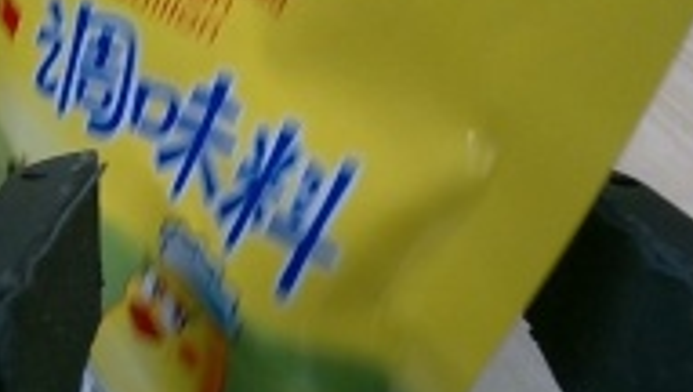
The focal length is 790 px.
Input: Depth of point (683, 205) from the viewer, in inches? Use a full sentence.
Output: The distance from the camera to point (683, 205) is 9 inches.
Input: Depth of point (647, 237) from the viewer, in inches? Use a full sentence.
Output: The distance from the camera to point (647, 237) is 3 inches.
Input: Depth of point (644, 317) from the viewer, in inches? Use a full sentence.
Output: The distance from the camera to point (644, 317) is 3 inches.
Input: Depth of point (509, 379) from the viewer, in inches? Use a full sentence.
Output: The distance from the camera to point (509, 379) is 8 inches.
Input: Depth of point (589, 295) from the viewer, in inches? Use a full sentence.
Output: The distance from the camera to point (589, 295) is 4 inches.
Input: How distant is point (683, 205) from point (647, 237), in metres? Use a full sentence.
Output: Between point (647, 237) and point (683, 205), the distance is 0.15 metres.
